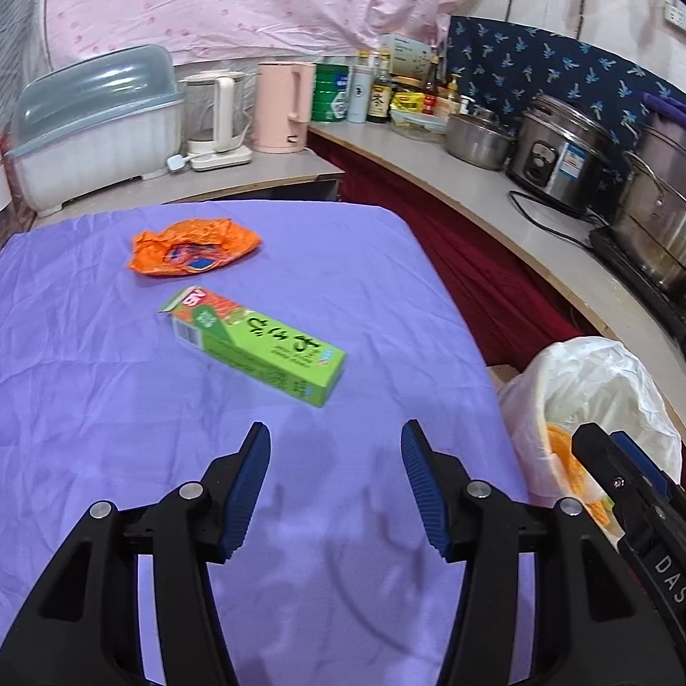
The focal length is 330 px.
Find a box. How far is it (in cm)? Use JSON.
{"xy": [275, 353], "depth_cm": 23.7}
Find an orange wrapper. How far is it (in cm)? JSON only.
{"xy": [190, 246], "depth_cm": 33.4}
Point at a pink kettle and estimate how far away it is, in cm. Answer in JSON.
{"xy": [284, 84], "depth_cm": 55.9}
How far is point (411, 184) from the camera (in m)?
0.581
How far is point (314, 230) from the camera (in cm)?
40.9
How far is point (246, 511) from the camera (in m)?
0.081
